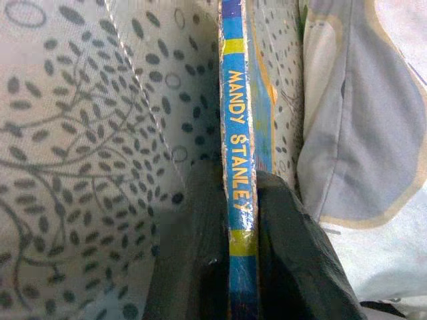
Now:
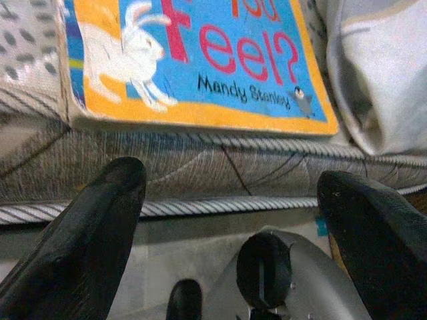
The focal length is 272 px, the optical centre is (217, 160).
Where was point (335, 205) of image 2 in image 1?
on the gripper
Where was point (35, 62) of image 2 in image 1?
out of view
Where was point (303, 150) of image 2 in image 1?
out of view
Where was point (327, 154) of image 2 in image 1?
out of view
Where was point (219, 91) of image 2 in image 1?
out of view
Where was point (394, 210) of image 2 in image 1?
on the gripper
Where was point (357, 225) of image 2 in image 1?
on the gripper
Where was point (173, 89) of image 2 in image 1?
out of view
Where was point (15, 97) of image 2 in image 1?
out of view
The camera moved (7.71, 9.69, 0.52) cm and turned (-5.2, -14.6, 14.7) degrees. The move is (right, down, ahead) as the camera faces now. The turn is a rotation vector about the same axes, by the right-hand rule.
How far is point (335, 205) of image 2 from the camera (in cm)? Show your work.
In image 1: it moves with the camera, so can't triangulate
Depth by eye ≈ 8.9 cm
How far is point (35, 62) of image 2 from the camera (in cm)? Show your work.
In image 1: out of view, so can't triangulate
Depth by eye ≈ 9.1 cm
